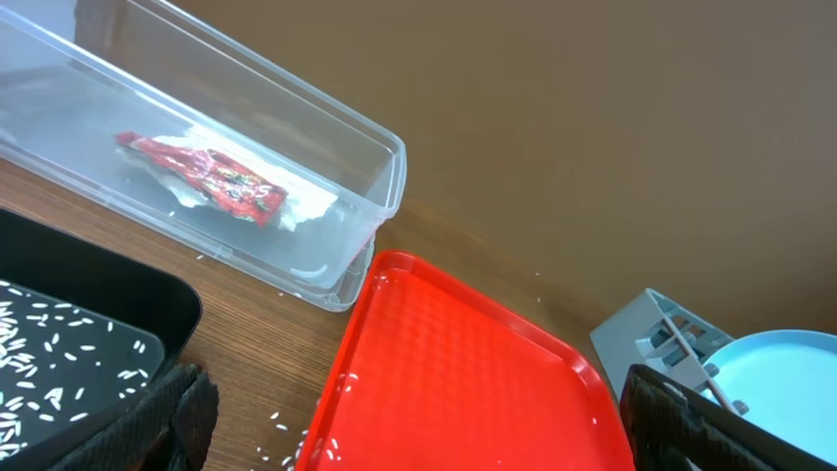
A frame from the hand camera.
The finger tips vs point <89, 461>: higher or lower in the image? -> higher
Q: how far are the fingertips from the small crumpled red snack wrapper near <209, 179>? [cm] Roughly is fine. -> ~29cm
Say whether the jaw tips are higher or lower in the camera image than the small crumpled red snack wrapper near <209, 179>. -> lower
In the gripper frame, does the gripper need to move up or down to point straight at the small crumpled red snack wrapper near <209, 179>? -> down
